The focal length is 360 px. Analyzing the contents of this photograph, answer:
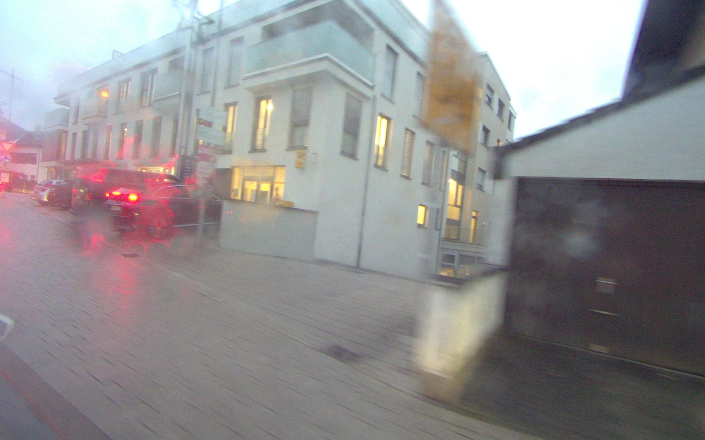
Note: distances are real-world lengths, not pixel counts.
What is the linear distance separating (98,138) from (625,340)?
3360cm

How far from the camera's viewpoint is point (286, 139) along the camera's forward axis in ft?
50.1

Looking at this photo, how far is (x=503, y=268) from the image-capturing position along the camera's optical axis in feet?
17.7

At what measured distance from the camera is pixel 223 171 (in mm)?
17683

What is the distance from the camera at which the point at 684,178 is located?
175 inches

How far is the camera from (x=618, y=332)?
477cm

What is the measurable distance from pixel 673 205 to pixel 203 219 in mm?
9976

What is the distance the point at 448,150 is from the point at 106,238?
33.9ft

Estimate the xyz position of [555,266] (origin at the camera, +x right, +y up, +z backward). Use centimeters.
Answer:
(290, -50, -523)

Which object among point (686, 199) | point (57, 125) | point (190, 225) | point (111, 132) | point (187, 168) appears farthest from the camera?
point (57, 125)

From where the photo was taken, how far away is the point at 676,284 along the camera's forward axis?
14.9 ft

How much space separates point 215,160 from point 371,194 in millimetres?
7939

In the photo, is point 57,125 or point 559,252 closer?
point 559,252

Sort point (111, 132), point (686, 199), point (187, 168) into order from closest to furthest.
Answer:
point (686, 199) → point (187, 168) → point (111, 132)

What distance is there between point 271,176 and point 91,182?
6429 mm

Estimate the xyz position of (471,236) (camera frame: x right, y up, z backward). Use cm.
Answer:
(858, -49, -2653)

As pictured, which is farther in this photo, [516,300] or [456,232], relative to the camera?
[456,232]

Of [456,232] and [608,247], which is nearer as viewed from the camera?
[608,247]

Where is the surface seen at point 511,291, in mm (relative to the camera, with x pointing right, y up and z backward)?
(2362, -896, -5442)

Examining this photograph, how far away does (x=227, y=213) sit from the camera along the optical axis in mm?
10810

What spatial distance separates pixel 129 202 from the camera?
10.3m

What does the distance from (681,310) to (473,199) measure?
2250 cm

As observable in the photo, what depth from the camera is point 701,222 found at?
14.5ft
